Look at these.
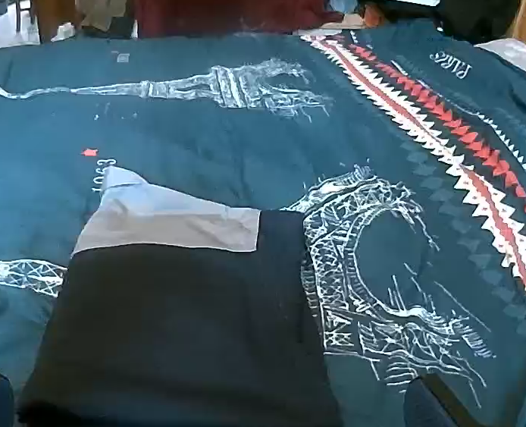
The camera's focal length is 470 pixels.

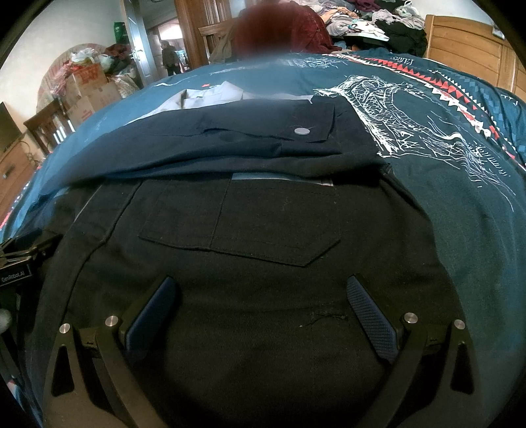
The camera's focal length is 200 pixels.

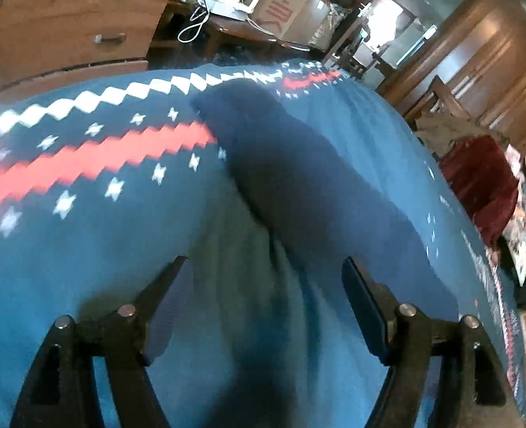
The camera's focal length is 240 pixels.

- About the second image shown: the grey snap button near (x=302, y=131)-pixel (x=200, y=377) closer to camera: pixel (x=200, y=377)
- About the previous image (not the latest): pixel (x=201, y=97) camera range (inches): 12
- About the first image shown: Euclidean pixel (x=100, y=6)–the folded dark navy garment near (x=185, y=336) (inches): 58
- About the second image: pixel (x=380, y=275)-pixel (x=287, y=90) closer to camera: pixel (x=380, y=275)
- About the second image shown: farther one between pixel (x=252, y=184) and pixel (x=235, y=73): pixel (x=235, y=73)
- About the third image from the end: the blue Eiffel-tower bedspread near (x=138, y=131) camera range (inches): 30
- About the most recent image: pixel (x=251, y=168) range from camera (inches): 8
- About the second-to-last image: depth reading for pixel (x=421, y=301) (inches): 3
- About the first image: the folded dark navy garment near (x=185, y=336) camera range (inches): 17
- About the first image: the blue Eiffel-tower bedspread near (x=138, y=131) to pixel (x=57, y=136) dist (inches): 6
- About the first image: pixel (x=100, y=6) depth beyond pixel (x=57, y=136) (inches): 30
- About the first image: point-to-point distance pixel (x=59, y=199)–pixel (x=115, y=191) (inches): 3
